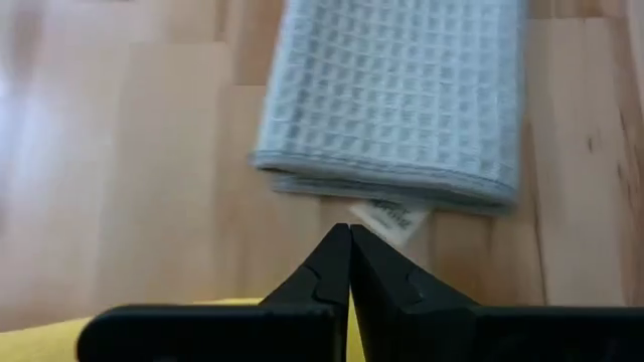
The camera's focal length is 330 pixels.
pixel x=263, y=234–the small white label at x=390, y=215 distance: 4.7cm.
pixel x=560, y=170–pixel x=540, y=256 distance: 3.2cm.
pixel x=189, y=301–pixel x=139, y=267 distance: 2.3cm.
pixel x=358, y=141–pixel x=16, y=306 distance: 14.4cm.
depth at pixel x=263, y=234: 12.1cm.
